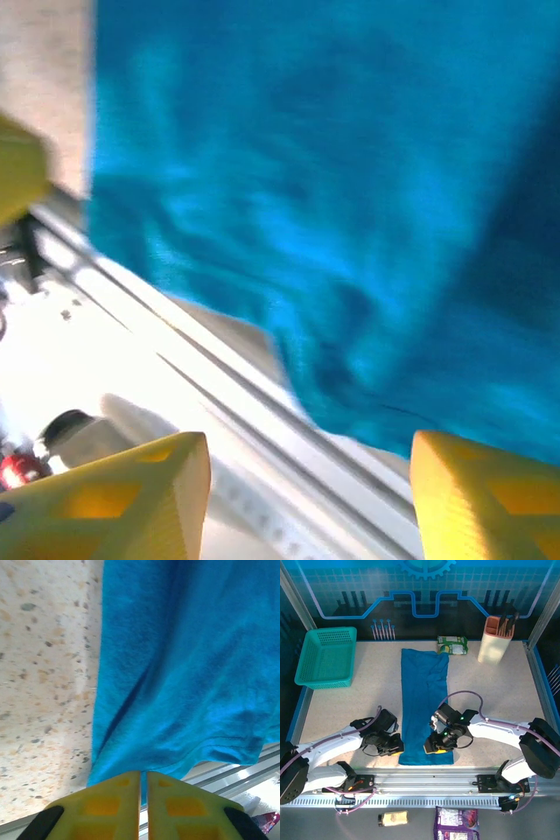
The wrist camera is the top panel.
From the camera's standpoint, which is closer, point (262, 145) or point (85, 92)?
point (262, 145)

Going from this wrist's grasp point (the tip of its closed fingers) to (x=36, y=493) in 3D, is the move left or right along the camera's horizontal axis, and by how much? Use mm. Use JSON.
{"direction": "left", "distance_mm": 41}

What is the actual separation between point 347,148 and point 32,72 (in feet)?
0.529

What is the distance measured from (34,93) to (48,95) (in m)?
0.013

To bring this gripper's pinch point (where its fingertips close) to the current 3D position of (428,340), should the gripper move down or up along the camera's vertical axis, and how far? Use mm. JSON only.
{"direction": "up", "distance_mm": 20}

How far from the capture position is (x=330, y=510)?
0.667 feet

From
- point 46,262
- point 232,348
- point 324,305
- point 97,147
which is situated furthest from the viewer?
point 46,262

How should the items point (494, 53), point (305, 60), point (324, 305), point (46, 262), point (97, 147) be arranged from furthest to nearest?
1. point (46, 262)
2. point (97, 147)
3. point (324, 305)
4. point (305, 60)
5. point (494, 53)

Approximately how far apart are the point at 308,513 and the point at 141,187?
0.167 m

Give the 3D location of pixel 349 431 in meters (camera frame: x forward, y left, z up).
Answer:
(0.139, -0.021, -0.047)

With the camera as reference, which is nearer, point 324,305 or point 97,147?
point 324,305

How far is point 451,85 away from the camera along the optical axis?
3.57 inches

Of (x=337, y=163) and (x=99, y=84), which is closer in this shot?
(x=337, y=163)

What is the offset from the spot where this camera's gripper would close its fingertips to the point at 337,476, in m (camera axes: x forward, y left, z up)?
(0.096, -0.018, -0.047)

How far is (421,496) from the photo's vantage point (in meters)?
0.084

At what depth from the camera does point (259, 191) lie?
0.437 ft

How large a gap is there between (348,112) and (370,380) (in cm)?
6.9

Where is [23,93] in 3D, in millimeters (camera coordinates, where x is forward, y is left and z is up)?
(213, 116, 85)

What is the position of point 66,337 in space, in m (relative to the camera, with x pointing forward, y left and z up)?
(0.326, 0.150, -0.041)

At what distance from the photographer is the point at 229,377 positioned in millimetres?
208

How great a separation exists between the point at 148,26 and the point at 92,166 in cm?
5.6

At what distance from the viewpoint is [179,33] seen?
0.424ft

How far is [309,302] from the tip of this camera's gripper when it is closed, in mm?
53

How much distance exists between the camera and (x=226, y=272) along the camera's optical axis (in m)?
0.153

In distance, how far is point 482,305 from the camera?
10.5cm

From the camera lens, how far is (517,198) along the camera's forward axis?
0.091 meters
